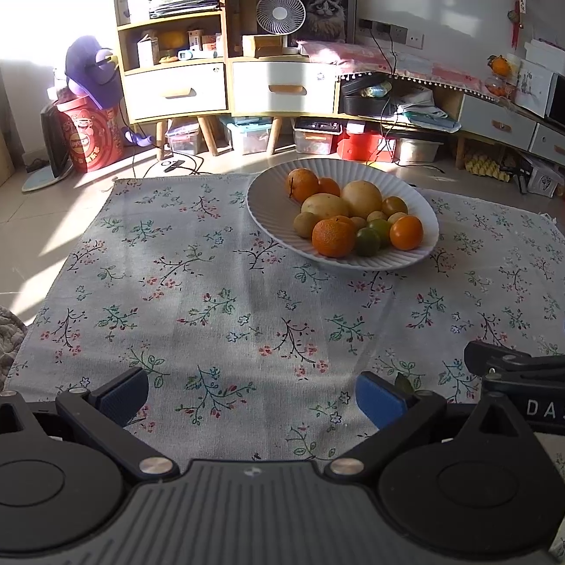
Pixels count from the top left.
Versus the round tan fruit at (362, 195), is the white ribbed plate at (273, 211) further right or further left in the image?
left
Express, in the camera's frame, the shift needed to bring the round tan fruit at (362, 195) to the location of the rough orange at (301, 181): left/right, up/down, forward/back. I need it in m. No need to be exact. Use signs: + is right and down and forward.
[-0.07, -0.01, 0.01]
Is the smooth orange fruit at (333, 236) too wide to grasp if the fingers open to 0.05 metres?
nope
